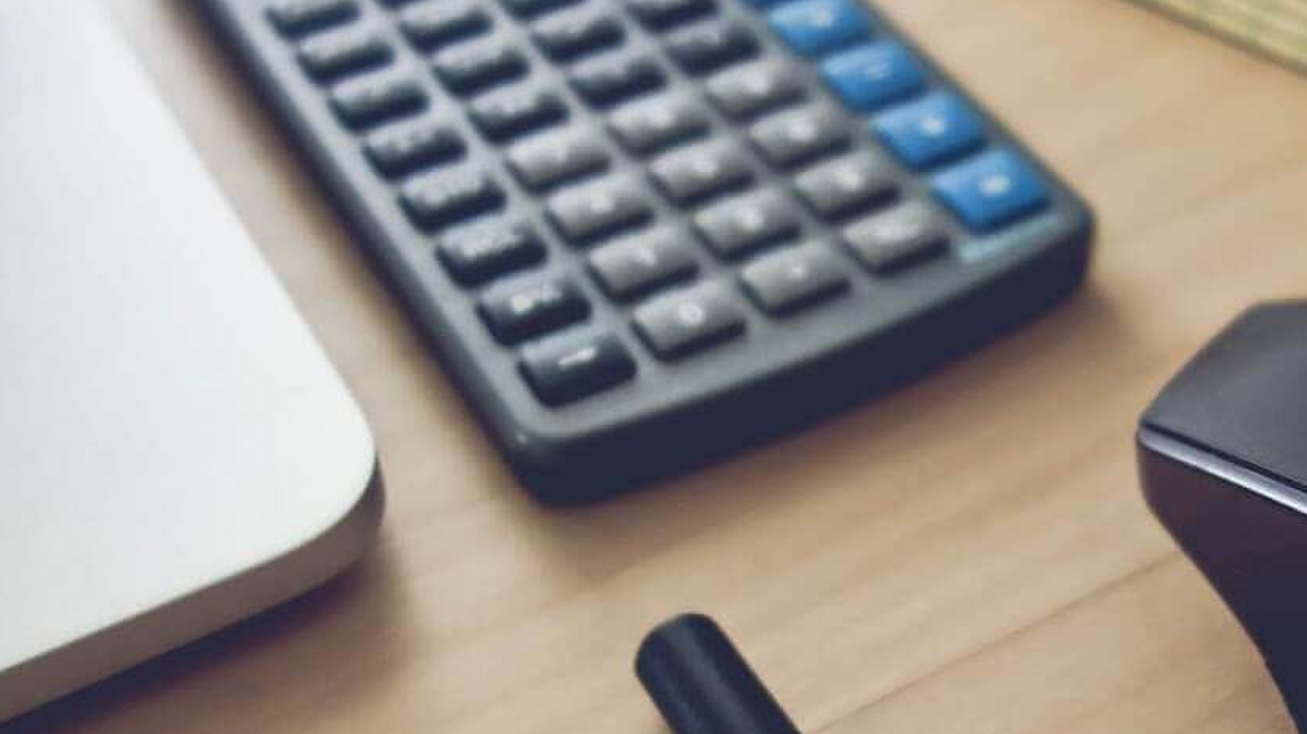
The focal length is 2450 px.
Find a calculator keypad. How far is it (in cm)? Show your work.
Location: (644, 130)
Opposite edges: (273, 32), (1039, 205)
Size in the image = √((1039 - 273)² + (205 - 32)²) = 785 px
Actual size ≈ 9.5 cm
Depth = focal length × actual size / size in the image = 2450 × 9.5 / 785 = 29.6 cm
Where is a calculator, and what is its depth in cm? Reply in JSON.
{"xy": [597, 97], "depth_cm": 29.9}
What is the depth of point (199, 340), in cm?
26.7
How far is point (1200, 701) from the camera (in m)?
0.256
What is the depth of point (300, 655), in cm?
26.0
